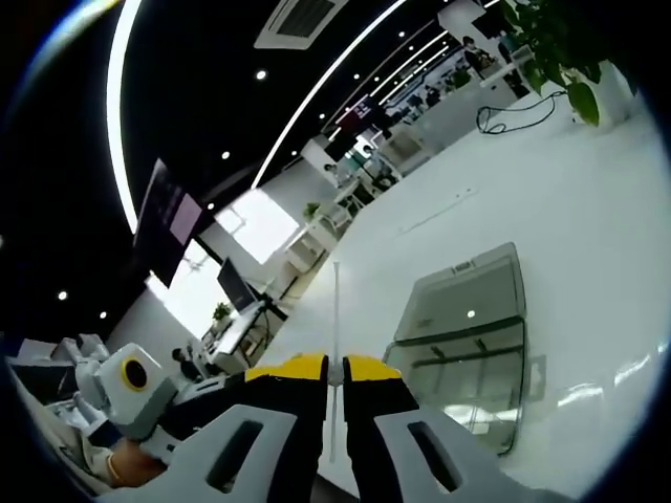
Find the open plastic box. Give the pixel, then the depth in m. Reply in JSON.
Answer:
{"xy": [472, 335], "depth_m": 0.176}

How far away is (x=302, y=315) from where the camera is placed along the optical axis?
719mm

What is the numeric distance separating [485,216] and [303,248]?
477.5 cm

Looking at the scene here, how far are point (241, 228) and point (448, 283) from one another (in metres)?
5.431

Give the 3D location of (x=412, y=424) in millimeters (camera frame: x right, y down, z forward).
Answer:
(25, 55, 54)

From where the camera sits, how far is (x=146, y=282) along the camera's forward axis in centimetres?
345.0

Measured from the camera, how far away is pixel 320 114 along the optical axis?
191.41 inches

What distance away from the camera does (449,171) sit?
642 mm

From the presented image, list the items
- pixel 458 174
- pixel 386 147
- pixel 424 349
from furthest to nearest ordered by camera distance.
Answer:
pixel 386 147 > pixel 458 174 > pixel 424 349

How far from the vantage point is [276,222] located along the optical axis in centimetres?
552.9

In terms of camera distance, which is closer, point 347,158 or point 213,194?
point 347,158

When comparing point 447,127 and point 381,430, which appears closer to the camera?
point 381,430

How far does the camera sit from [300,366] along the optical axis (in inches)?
3.62

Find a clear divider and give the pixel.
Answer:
(336, 309)

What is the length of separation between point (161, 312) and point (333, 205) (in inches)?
162.28

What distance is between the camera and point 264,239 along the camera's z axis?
5245mm

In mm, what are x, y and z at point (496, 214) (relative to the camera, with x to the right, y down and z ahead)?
(283, -75, 313)

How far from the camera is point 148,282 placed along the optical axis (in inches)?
137.07

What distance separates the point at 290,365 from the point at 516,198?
42.0 centimetres
